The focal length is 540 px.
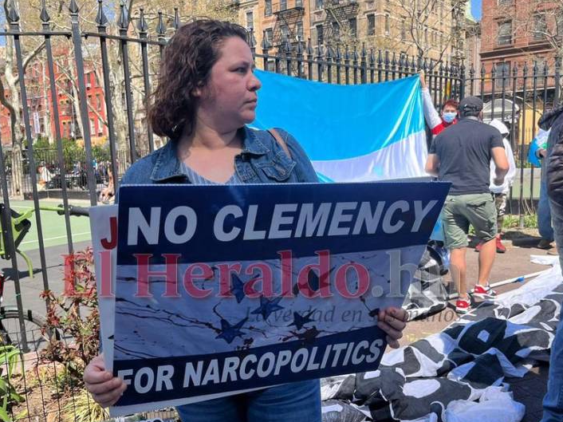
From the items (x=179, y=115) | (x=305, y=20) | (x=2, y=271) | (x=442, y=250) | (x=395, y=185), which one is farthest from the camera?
(x=305, y=20)

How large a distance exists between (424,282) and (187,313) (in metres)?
4.42

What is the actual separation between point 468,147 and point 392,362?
2543mm

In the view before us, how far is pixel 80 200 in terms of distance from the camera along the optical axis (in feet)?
70.4

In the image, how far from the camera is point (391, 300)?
1465 mm

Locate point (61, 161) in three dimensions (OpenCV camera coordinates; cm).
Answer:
(-152, -34, 368)

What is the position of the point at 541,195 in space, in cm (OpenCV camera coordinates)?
(149, -9, 323)

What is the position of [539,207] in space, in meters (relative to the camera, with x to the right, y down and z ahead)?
(1.52, -0.02, 3.31)

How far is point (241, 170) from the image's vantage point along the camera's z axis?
1552 mm

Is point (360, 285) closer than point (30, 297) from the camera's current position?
Yes

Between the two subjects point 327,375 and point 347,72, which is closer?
point 327,375

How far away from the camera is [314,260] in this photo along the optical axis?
135cm

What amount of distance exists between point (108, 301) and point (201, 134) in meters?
0.61

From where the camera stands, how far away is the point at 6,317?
14.3 ft

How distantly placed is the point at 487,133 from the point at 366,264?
14.6 feet

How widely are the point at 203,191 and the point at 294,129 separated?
442 centimetres

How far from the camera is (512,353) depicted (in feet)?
12.6

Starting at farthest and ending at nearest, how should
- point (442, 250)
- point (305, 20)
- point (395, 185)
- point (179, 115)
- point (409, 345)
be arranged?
point (305, 20) > point (442, 250) > point (409, 345) > point (179, 115) > point (395, 185)

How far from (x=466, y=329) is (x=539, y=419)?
2.73 ft

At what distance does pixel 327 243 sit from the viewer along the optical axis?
1333 mm

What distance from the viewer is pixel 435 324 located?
16.3 feet

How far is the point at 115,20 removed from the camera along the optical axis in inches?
923

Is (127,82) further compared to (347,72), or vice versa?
(347,72)
